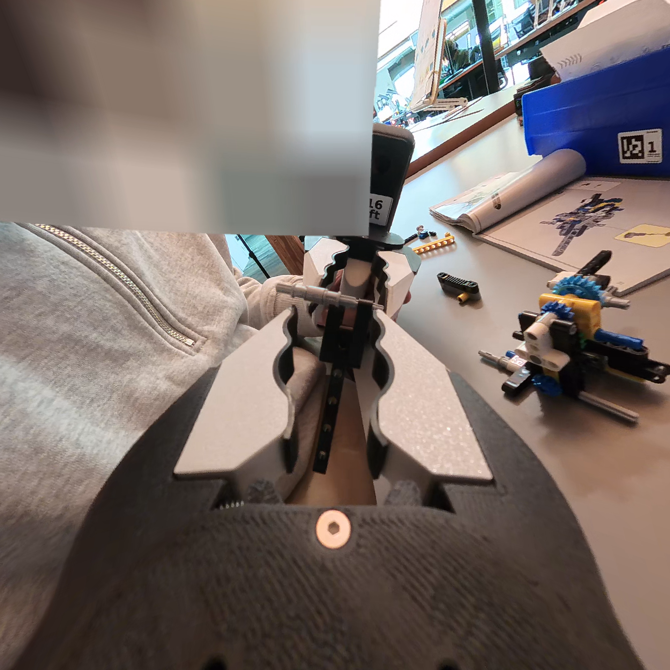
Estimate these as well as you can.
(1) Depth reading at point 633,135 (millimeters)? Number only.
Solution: 259
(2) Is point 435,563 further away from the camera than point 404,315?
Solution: no
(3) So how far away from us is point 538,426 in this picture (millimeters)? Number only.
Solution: 156
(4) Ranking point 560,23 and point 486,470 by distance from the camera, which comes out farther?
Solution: point 560,23
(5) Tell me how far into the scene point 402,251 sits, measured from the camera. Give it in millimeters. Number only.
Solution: 248
